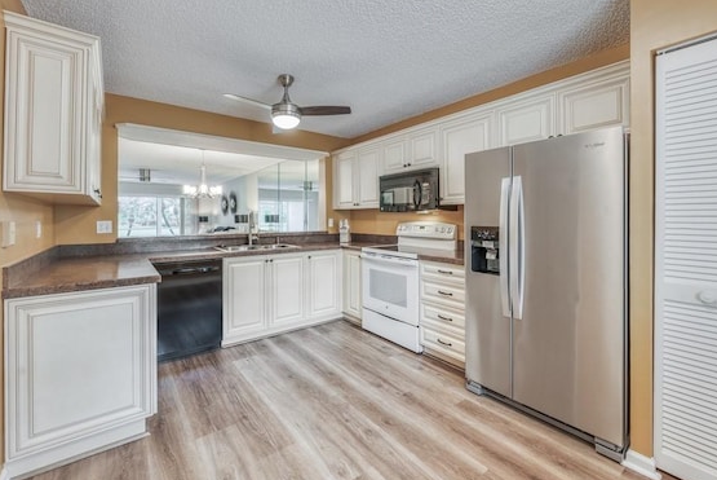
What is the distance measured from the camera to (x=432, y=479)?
1.60m

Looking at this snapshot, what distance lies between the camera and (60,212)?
9.49ft

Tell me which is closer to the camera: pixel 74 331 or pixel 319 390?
pixel 74 331

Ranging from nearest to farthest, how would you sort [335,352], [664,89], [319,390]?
[664,89], [319,390], [335,352]

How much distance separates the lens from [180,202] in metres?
4.10

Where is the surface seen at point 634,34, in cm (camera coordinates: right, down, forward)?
(137, -102, 167)

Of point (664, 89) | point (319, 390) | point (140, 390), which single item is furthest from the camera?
point (319, 390)

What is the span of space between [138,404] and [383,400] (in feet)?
4.89

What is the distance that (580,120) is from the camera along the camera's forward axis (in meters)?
2.35

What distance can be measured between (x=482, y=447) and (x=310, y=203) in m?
3.66

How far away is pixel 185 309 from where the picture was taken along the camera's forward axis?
302 cm

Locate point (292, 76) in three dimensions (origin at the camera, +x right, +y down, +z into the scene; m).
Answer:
(-0.54, -1.33, 2.76)

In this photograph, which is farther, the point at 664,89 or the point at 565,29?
the point at 565,29

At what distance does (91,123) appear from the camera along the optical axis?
1.81 m

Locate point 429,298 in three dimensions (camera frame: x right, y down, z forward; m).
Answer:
(0.64, 0.52, 3.00)

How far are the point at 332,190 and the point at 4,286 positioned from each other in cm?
350

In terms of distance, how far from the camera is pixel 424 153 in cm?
343

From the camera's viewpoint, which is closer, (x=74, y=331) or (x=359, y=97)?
(x=74, y=331)

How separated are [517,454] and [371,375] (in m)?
1.16

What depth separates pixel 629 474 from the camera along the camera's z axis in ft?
5.34

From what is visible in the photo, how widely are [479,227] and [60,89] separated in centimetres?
252

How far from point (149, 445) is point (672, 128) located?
3.12 meters

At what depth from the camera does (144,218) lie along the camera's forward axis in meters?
3.72
